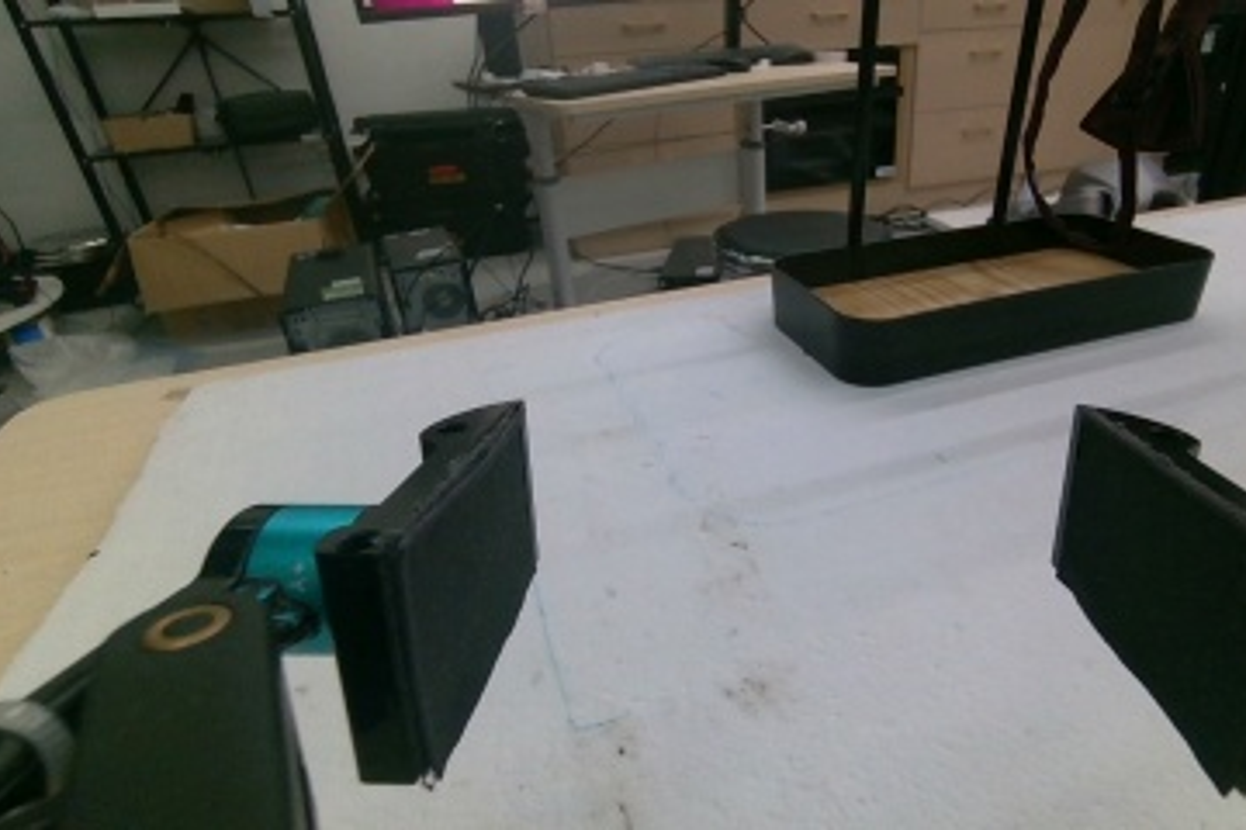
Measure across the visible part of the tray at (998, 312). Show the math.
Real span ≈ 21.0 cm
Edges: (780, 329), (1214, 262)
Span in pixels = √((1214 − 780)² + (329 − 262)²) = 439 px
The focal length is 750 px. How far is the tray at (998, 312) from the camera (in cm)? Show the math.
Distance from the camera = focal length × real span / span in pixels = 750 × 21.0 / 439 = 35.9 cm
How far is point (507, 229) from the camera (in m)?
2.653
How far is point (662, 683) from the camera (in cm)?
19.4
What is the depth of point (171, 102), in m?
2.680
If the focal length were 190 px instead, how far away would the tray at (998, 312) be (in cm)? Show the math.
Distance from the camera = focal length × real span / span in pixels = 190 × 21.0 / 439 = 9.1 cm
